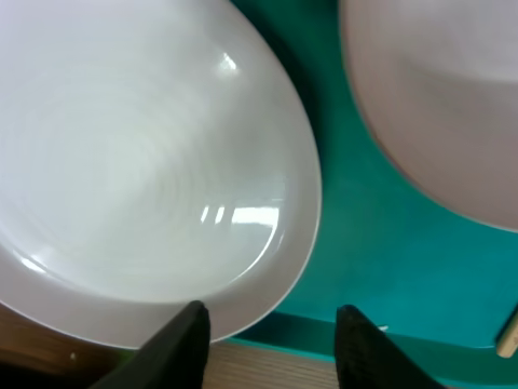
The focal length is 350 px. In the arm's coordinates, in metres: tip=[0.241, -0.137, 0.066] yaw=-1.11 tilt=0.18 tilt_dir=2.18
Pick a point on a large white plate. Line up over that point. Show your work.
Large white plate: at (124, 169)
Spot straight below the gripper: (297, 213)
Error right in the image ≈ -0.079 m
Error up in the image ≈ 0.010 m
Image right, in the arm's axes = (cos(yaw), sin(yaw)) = (cos(-1.11), sin(-1.11)) = (0.445, -0.896)
Image up, in the arm's axes = (-sin(yaw), cos(yaw)) = (0.896, 0.445)
Move = error right * image right + error up * image up = -0.079 * (0.445, -0.896) + 0.010 * (0.896, 0.445) = (-0.026, 0.075) m
New position = tip + move = (0.241, -0.137) + (-0.026, 0.075) = (0.215, -0.062) m
Distance to move = sqrt((-0.026)^2 + 0.075^2) = 0.079 m
Lined up already (within 0.02 m)? 0.079 >= 0.02, so no
